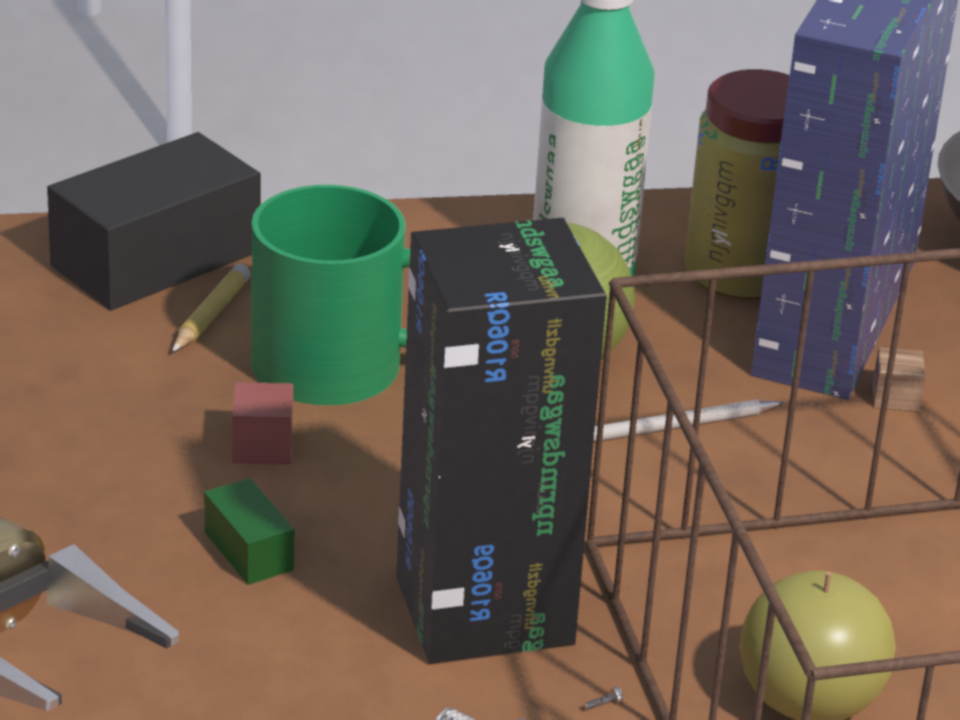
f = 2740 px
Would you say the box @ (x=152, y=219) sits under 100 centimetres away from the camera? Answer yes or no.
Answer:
no
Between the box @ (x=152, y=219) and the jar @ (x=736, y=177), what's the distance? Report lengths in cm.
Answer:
32 centimetres
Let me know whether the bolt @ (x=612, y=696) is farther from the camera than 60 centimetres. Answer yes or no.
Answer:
yes
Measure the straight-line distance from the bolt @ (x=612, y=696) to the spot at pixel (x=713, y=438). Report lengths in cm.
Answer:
22 centimetres
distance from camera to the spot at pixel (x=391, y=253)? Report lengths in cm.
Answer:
140 centimetres
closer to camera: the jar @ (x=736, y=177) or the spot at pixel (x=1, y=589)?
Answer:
the spot at pixel (x=1, y=589)
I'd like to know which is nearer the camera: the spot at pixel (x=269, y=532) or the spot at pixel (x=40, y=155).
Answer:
the spot at pixel (x=269, y=532)
